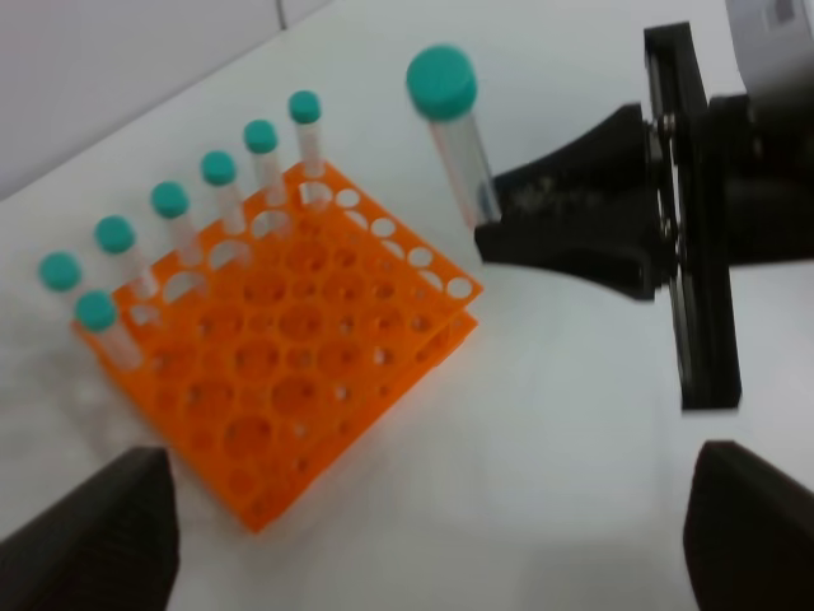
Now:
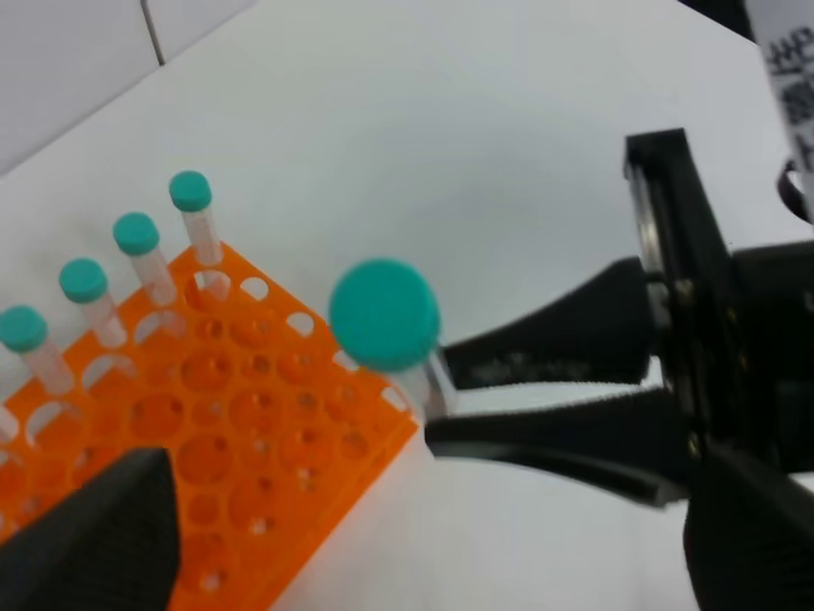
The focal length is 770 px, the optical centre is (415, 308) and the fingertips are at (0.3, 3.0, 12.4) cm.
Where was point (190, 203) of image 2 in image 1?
[303, 115]
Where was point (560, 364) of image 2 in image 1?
[580, 192]
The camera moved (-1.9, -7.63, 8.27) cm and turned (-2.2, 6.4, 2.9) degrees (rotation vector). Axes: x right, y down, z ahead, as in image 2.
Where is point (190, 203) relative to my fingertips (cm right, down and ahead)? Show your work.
Match in image 1: (303, 115)
Lens distortion: small
Corrected for the turn = (303, 115) rotated by (2.2, -6.4, -2.9) degrees = (201, 87)
Parallax in y = 87 - 203 = -116 px
Pixels from centre = 87 - 308 = -221 px
Depth = (focal length * move down - pixels from centre * move ahead) / parallax = (770 * (-7.63) - (-221) * 8.27) / (-116) = (-5875.1 - (-1827.67)) / (-116) = -4047.43 / (-116) = 34.9 cm
Right of the camera = (x - centre x) * depth / focal length = (190 - 415) * 34.9 / 770 = -10.2 cm
Down from the camera = (y - centre y) * depth / focal length = (203 - 308) * 34.9 / 770 = -4.8 cm
From the fingertips = (right, down, depth) - fingertips = (-10.2, -4.8, 34.9) - (0.3, 3.0, 12.4) = (-10.5, -7.8, 22.5) cm
Would the fingertips close on that exact spot? no
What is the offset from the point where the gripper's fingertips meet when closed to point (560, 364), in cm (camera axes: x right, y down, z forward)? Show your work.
Match in image 1: (580, 192)
Lens distortion: small
Corrected for the turn = (580, 192) rotated by (2.2, -6.4, -2.9) degrees = (486, 158)
Parallax in y = 158 - 364 = -206 px
Pixels from centre = 158 - 308 = -150 px
Depth = (focal length * move down - pixels from centre * move ahead) / parallax = (770 * (-7.63) - (-150) * 8.27) / (-206) = (-5875.1 - (-1240.5)) / (-206) = -4634.6 / (-206) = 22.5 cm
Right of the camera = (x - centre x) * depth / focal length = (560 - 415) * 22.5 / 770 = 4.2 cm
Down from the camera = (y - centre y) * depth / focal length = (364 - 308) * 22.5 / 770 = 1.6 cm
From the fingertips = (right, down, depth) - fingertips = (4.2, 1.6, 22.5) - (0.3, 3.0, 12.4) = (3.9, -1.4, 10.1) cm
Would the fingertips close on that exact spot? no
